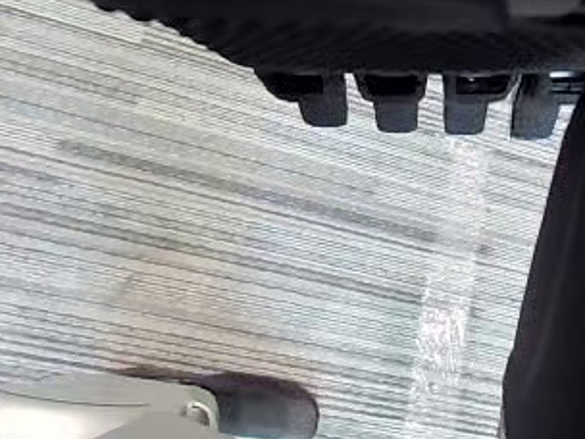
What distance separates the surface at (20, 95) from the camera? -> 21.7 inches.
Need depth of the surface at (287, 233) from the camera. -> 21.4 inches.
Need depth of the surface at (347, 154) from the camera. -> 21.7 inches.
